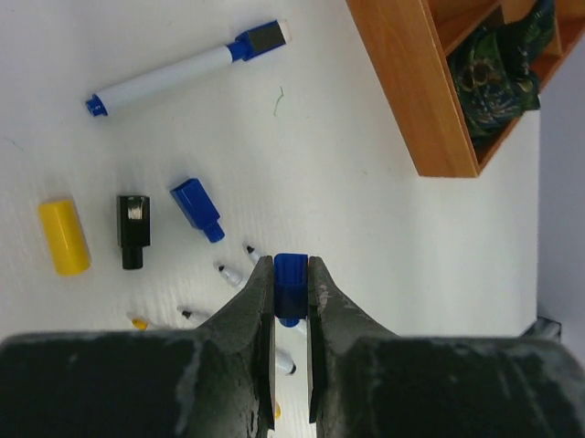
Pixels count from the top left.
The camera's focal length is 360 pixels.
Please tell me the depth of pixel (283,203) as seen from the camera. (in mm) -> The z-distance from the camera to pixel (283,203) is 215 mm.
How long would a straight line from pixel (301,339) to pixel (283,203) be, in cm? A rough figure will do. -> Pixel (301,339) and pixel (283,203) sit about 9 cm from each other.
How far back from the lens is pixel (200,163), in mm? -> Looking through the camera, pixel (200,163) is about 182 mm away.
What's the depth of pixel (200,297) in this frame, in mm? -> Pixel (200,297) has a depth from the camera of 189 mm.
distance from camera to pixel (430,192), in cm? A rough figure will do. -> Measured from the camera, pixel (430,192) is 30 cm away.
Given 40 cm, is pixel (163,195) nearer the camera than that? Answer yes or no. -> Yes
